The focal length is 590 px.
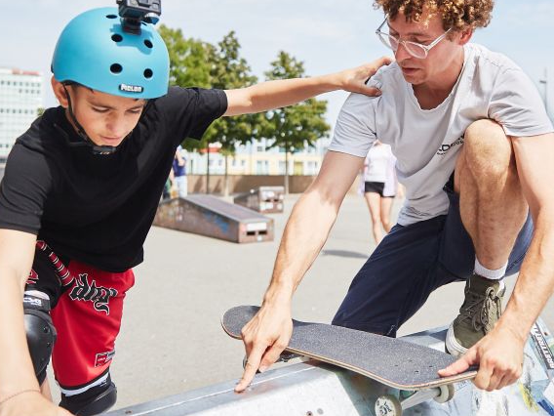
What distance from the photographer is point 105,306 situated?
2.56 m

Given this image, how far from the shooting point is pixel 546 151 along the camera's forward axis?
2155mm

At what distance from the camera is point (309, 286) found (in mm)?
5895

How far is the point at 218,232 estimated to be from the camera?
9622mm

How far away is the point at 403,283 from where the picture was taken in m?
2.88

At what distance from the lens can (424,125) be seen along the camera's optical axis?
2569 mm

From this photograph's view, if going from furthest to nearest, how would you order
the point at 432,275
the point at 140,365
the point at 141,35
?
the point at 140,365
the point at 432,275
the point at 141,35

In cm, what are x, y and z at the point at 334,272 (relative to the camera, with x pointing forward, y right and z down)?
(664, 64, 73)

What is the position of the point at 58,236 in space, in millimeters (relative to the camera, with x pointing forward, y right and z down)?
(2268, -830, 109)

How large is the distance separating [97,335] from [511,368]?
1.71m

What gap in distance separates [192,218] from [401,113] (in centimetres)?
793

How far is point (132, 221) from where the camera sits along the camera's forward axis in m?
2.40

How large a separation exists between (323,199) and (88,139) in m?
0.94

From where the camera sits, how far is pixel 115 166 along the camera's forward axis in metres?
2.17

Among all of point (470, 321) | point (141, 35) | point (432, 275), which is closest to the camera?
point (141, 35)

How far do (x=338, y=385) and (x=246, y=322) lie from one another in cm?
43

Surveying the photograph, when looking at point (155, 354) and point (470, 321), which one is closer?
point (470, 321)

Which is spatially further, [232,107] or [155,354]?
[155,354]

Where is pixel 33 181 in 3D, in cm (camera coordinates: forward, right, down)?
(187, -76, -8)

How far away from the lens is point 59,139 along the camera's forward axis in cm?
200

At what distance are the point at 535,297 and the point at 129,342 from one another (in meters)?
2.89

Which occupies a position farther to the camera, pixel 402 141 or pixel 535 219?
pixel 402 141

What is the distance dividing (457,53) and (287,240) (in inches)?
40.8
